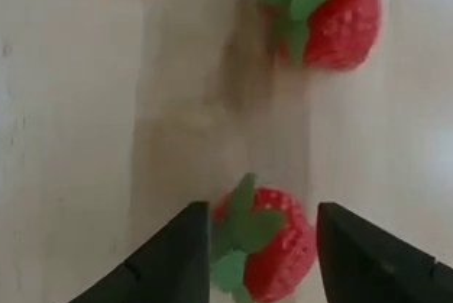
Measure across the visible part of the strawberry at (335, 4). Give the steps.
Real size ~ 3.8 cm
Edge pixels: (259, 2), (380, 6)
Size in the image = sqrt((380 - 259)**2 + (6 - 2)**2) = 121 px
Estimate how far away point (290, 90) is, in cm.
15.5
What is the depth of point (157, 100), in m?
0.14
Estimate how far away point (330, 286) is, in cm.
9.7
